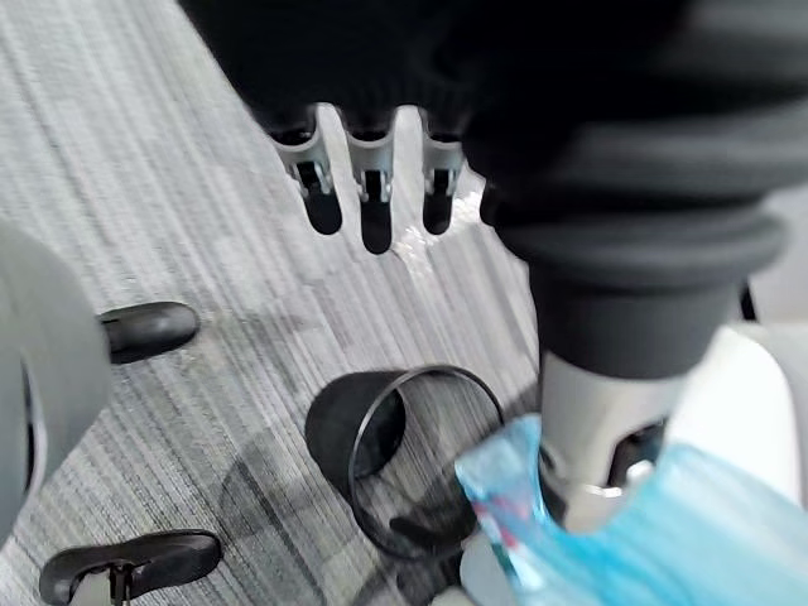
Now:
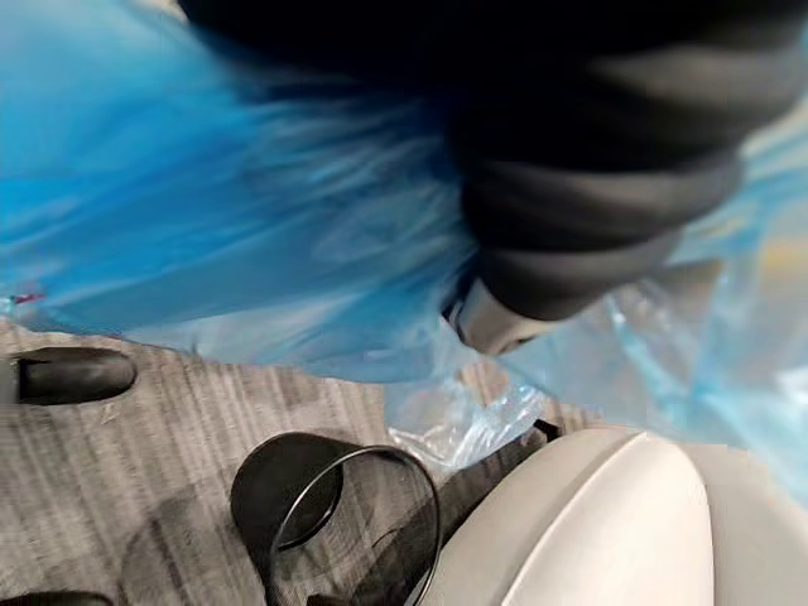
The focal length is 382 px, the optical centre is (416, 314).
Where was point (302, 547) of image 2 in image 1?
[377, 475]
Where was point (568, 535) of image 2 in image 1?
hidden
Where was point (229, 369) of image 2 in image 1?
[281, 318]
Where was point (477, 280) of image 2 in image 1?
on the gripper
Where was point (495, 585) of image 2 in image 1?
hidden
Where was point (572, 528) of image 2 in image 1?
hidden
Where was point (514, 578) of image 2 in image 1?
hidden
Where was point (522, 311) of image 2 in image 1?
on the gripper
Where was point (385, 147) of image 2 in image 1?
moved
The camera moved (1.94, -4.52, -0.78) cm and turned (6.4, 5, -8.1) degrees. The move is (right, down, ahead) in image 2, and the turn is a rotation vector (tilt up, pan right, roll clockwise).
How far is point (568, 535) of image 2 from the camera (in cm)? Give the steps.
Same point in image 1: hidden, so can't triangulate
Estimated depth ≈ 52.8 cm
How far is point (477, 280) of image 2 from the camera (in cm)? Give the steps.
Same point in image 1: it moves with the camera, so can't triangulate
Estimated depth ≈ 8.2 cm
